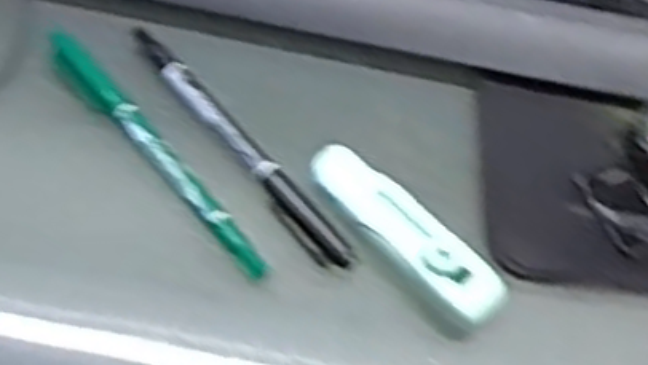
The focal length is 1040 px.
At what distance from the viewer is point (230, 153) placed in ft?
1.383

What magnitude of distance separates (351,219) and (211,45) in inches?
4.13

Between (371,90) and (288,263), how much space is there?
0.096 m

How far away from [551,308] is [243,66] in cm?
16.2

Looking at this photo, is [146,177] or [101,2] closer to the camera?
[146,177]

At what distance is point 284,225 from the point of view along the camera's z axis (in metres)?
0.413

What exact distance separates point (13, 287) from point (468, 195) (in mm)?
187

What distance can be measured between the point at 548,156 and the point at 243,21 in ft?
0.481

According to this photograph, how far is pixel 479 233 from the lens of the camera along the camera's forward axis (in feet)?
1.407

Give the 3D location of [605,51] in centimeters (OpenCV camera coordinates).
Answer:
(12.2, -5.7, 46.2)

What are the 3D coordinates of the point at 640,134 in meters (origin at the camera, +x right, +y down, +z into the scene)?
(0.120, -0.018, 0.406)

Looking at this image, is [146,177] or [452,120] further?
[452,120]

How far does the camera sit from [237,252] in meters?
0.405

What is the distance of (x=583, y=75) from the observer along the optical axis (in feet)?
1.521

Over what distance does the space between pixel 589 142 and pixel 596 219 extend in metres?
0.036

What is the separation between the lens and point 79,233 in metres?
0.400

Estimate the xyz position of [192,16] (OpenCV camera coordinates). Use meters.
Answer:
(-0.059, -0.075, 0.465)

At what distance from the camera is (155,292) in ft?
1.310

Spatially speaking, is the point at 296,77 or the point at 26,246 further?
the point at 296,77

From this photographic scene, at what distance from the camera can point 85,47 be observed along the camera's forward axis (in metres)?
0.439

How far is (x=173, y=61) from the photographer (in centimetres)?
44.3
